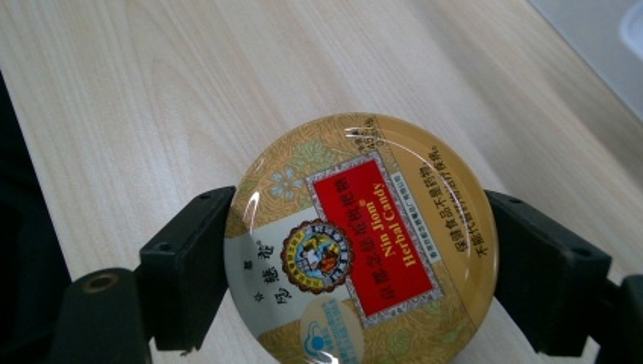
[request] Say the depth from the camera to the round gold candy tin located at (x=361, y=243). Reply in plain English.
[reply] Around 71mm.
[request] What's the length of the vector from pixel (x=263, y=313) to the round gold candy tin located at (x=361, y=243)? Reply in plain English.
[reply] Around 25mm, point to point.
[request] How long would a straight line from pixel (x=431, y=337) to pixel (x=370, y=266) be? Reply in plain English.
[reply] approx 18mm
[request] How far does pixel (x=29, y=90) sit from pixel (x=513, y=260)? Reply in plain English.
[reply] Close to 210mm.
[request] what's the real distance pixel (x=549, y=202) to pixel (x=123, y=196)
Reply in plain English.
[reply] Roughly 172mm in a straight line.
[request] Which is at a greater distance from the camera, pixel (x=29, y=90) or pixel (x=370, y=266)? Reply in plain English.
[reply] Pixel (x=29, y=90) is farther.
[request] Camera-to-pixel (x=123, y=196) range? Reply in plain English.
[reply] It's about 138mm away.
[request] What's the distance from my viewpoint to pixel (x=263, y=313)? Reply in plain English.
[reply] It's roughly 69mm from the lens.
